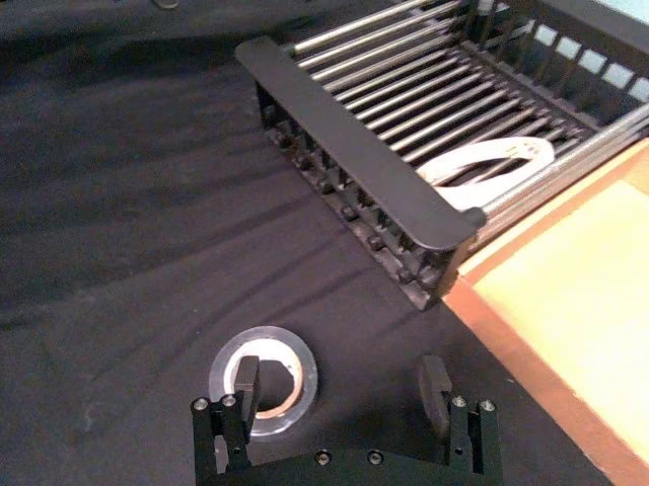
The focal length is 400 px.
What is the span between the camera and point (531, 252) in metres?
0.287

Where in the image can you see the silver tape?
[265,394]

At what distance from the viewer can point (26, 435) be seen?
22.9cm

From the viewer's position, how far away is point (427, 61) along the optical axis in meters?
0.405

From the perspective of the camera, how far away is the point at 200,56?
0.436 meters

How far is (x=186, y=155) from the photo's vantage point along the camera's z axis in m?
0.351

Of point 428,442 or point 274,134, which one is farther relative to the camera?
point 274,134

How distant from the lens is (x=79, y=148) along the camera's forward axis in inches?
14.16

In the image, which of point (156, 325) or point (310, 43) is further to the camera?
point (310, 43)

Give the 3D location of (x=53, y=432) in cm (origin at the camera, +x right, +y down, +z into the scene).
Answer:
(-15.9, 10.7, 22.9)

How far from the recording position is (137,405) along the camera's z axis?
23.6 cm

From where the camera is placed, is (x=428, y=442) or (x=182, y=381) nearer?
(x=428, y=442)

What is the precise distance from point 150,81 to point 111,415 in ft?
1.089

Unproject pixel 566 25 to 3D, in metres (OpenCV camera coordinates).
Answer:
(0.189, -0.177, 0.313)

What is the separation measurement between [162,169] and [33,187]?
10.8 cm

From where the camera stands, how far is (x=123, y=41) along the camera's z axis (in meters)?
0.456

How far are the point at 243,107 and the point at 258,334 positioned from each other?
0.246 meters

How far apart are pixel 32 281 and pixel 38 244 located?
0.111ft
